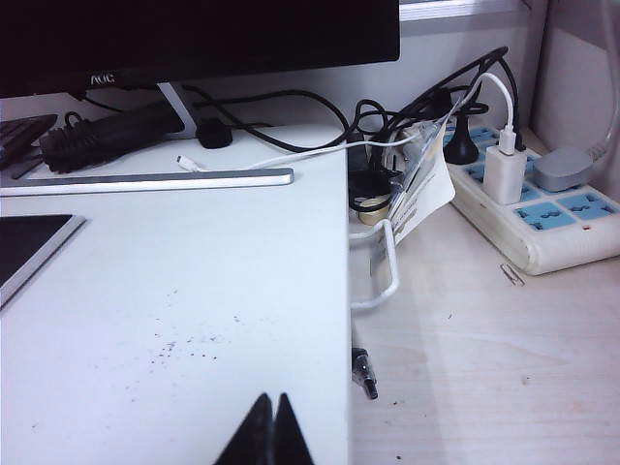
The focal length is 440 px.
What's the remaining forward stroke to the power strip at pixel (542, 203)? Report lengths in centimetres.

26.8 cm

Estimate how far the power strip at pixel (542, 203) sits to the left or right of the gripper tips. Report lengths in centimetres.

Right 19.3 cm

